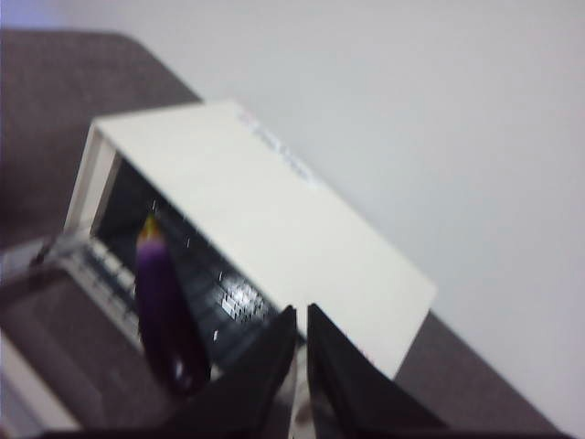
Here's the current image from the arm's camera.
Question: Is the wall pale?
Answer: Yes, it is pale.

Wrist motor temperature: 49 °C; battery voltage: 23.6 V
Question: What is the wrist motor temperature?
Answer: 49 °C

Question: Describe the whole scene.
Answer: A blurry, tilted view shows a white box-like unit with an open front and a dark interior, set against a pale wall. A dark purple eggplant with a yellowish top is in front of the opening. Dark gripper fingers reach in from the bottom edge, and a dark grey-brown surface shows on the left.

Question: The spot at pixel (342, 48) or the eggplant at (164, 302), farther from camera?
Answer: The spot at pixel (342, 48).

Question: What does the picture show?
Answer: It shows a purple eggplant in front of an open white box-like unit, with dark gripper fingers at the bottom edge.

